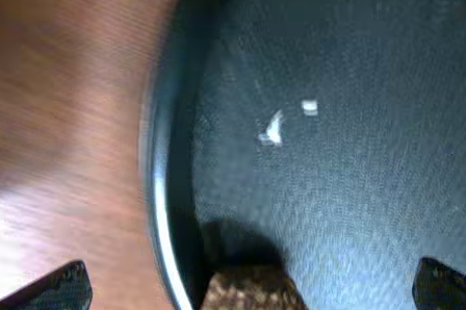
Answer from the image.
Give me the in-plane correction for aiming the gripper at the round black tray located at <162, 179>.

Left 34 millimetres, then up 8 millimetres

